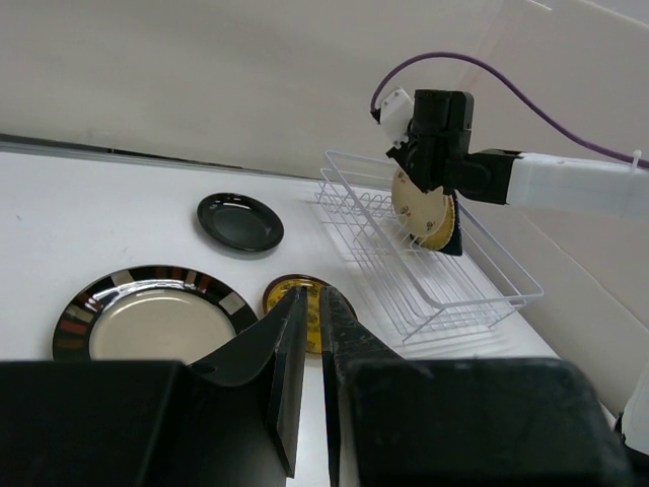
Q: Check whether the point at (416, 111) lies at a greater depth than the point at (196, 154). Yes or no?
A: No.
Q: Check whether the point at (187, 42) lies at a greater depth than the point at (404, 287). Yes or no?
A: No.
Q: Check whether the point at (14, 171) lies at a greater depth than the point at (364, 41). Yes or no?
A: No.
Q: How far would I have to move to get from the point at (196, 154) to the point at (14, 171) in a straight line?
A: 30.5 cm.
